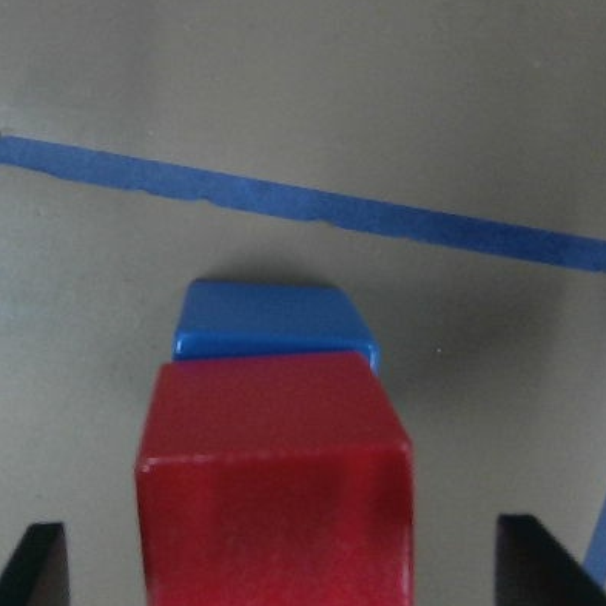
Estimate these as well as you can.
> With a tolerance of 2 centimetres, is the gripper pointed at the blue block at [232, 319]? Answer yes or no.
no
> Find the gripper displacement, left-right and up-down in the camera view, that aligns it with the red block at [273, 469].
0.3 centimetres left, then 2.7 centimetres up
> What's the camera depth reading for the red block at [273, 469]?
approximately 12.9 centimetres
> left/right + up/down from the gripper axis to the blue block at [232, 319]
1.0 centimetres left, then 4.5 centimetres up
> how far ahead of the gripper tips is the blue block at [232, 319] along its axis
approximately 2.6 centimetres
